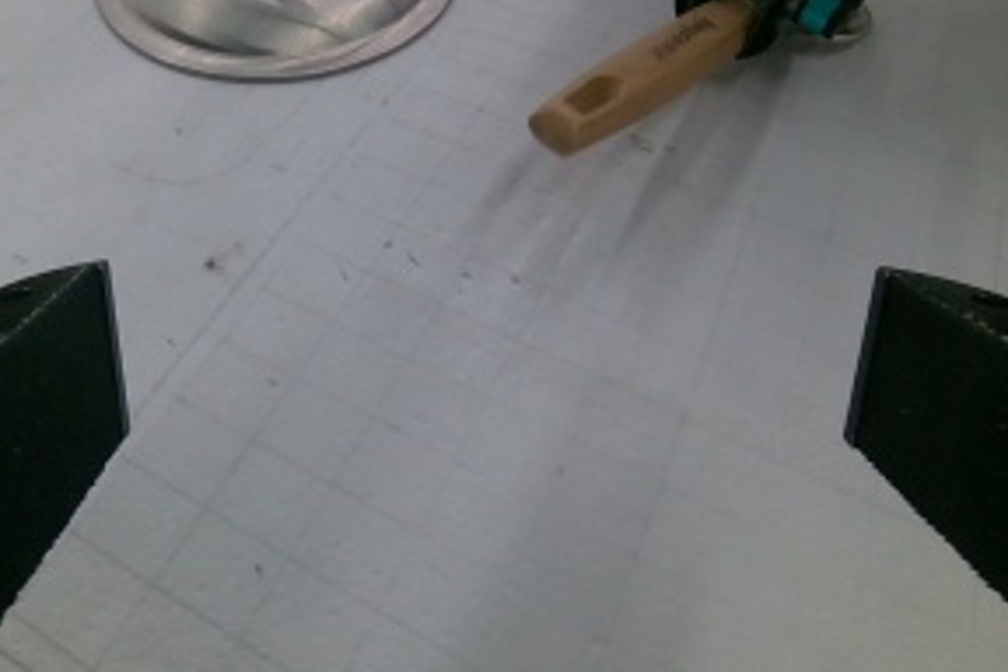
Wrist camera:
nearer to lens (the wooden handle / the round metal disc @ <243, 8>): The wooden handle.
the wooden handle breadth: 0.8 inches.
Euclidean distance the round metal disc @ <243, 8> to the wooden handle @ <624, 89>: 6.0 inches.
